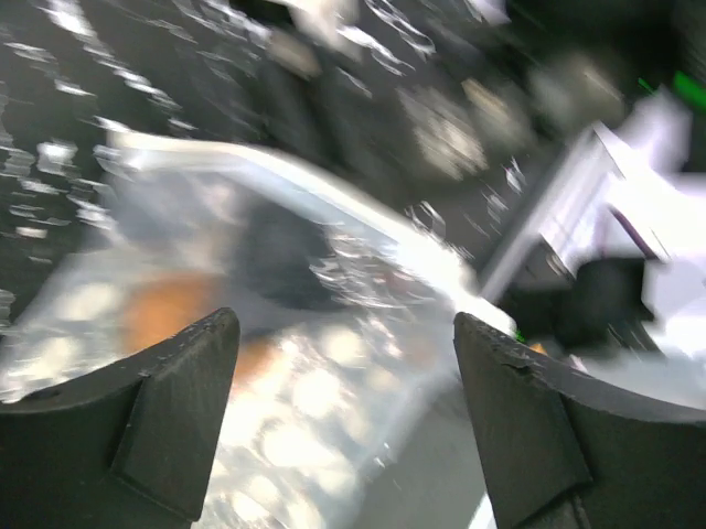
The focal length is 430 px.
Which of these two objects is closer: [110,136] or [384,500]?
[110,136]

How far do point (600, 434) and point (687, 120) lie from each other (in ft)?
0.438

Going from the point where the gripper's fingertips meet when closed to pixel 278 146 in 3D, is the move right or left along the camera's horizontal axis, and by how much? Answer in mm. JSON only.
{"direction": "left", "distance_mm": 25}

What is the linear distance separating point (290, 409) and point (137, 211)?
0.183 meters

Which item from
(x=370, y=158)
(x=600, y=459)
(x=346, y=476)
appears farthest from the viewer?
(x=346, y=476)

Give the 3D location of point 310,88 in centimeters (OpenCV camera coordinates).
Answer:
(-1.5, -6.1, 14.4)

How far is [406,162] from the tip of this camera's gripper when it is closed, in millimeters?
61

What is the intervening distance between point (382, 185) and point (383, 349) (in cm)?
24.7

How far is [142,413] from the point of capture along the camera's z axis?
0.260 feet

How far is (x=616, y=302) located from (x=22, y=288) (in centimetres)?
41.6

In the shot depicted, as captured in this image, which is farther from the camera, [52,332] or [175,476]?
[52,332]

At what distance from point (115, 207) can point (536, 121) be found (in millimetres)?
269

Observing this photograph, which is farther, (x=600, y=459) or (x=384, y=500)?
(x=384, y=500)

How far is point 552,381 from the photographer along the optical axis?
0.086 metres

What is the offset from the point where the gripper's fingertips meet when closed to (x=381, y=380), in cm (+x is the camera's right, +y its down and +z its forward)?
(2.5, 7.7, 22.1)

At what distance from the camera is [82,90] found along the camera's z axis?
293 millimetres

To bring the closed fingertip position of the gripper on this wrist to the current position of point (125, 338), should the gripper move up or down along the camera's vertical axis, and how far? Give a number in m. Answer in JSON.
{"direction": "down", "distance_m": 0.027}

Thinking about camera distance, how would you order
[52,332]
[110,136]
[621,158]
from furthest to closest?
[621,158] → [110,136] → [52,332]

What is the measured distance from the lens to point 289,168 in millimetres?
150

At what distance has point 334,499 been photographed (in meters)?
0.334

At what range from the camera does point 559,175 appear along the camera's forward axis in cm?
53.7

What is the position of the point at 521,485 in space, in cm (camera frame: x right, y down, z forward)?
(3.4, 4.4, 8.6)

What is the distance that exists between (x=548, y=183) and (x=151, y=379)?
1.753 ft

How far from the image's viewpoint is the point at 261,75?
14.4 centimetres

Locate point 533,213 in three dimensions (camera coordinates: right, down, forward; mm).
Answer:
(210, -65, 504)

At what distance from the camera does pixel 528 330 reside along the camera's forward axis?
41.6 cm

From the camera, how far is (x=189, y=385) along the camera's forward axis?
102 millimetres
